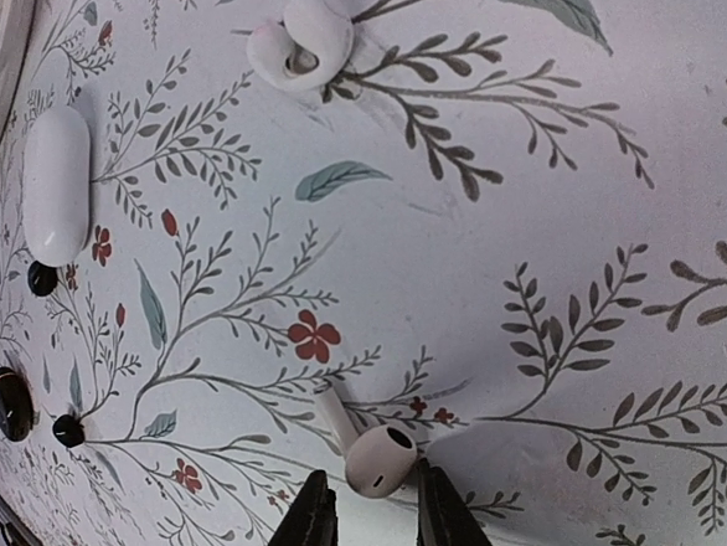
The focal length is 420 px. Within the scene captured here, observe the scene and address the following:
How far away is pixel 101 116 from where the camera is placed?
0.142 m

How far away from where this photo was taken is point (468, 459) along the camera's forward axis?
9.0 centimetres

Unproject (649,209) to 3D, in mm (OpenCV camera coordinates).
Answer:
(55, -12, 68)

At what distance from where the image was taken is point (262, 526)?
0.405ft

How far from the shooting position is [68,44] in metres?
0.157

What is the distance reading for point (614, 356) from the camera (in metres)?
0.074

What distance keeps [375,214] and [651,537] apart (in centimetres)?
10.3

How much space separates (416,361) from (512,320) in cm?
2.4

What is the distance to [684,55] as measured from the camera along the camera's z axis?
0.196 feet

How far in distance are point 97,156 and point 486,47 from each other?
0.150 m

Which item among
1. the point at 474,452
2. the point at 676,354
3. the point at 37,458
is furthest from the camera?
the point at 37,458

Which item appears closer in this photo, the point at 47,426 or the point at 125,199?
the point at 125,199

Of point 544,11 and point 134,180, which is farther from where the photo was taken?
point 134,180

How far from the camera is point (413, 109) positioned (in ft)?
0.286

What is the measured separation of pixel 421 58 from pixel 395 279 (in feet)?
0.163

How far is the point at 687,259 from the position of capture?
6.5 centimetres

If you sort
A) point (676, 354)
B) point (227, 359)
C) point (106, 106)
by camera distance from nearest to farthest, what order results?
point (676, 354)
point (227, 359)
point (106, 106)

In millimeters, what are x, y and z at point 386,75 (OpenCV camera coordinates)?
(5, -45, 89)

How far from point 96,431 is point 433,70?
0.210m

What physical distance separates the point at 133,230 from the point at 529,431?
138mm

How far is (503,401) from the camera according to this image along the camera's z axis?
0.085m

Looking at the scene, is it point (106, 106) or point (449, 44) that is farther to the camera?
point (106, 106)

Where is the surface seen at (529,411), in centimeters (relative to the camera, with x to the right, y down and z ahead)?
(3.5, 3.0, 8.3)
